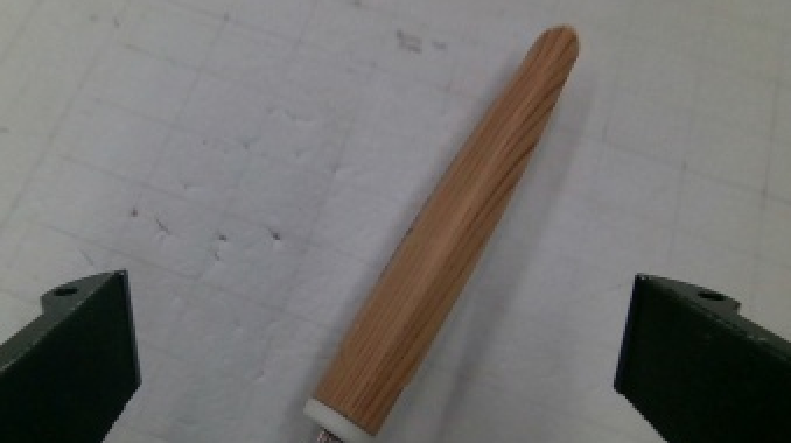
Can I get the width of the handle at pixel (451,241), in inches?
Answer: 0.7 inches
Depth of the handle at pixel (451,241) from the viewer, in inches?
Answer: 4.7 inches
